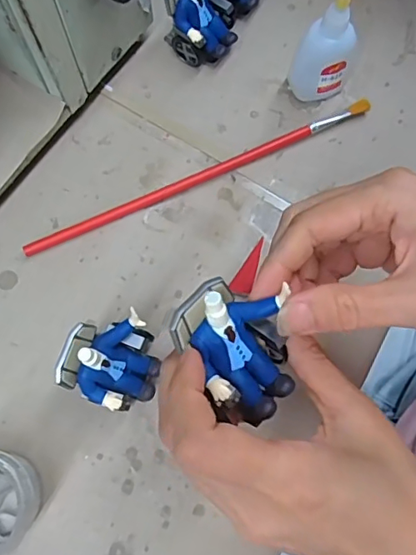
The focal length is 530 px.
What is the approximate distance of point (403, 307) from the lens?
0.678ft

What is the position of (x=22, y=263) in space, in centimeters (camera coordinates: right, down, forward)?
(-12.2, -1.0, 35.4)

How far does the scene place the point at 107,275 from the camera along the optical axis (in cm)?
35.3

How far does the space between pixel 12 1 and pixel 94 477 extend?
268mm

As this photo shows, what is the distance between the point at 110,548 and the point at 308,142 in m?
0.286

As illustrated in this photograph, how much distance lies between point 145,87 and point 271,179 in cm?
11.7

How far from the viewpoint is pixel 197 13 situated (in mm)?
356

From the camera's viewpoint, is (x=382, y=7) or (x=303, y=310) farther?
(x=382, y=7)

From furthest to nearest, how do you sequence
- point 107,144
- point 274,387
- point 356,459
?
point 107,144, point 274,387, point 356,459

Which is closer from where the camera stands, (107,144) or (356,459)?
(356,459)

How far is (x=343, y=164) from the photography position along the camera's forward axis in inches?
14.91

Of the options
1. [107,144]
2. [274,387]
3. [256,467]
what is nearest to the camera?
[256,467]

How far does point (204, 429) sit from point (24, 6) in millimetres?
226

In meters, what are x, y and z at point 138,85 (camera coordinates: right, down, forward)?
(-0.052, -0.143, 0.385)

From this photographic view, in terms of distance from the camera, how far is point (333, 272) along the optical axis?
26.7 centimetres

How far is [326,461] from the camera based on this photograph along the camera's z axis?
0.203 metres

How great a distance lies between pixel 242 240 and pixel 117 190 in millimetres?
93

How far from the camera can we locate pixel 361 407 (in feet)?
0.763

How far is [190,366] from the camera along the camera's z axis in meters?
0.214

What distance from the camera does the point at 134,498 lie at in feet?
1.065

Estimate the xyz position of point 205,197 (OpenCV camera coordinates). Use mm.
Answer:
(-2, -56, 368)
